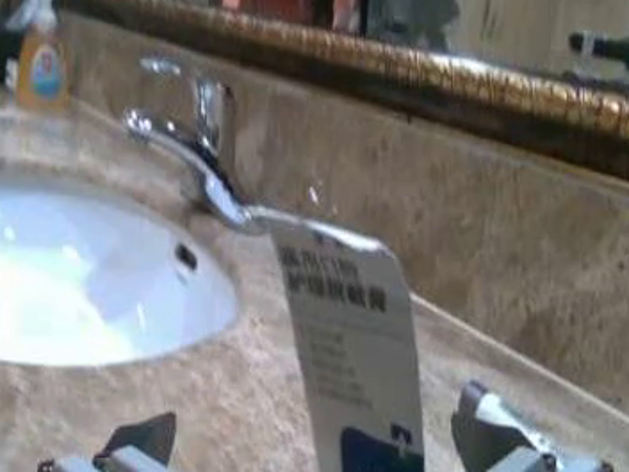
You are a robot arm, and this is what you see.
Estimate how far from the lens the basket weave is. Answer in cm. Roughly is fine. Not visible.
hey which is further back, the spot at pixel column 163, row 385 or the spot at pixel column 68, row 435 The spot at pixel column 163, row 385.
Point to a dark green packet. Dark green packet not found.
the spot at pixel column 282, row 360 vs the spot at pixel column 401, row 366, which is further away The spot at pixel column 282, row 360.
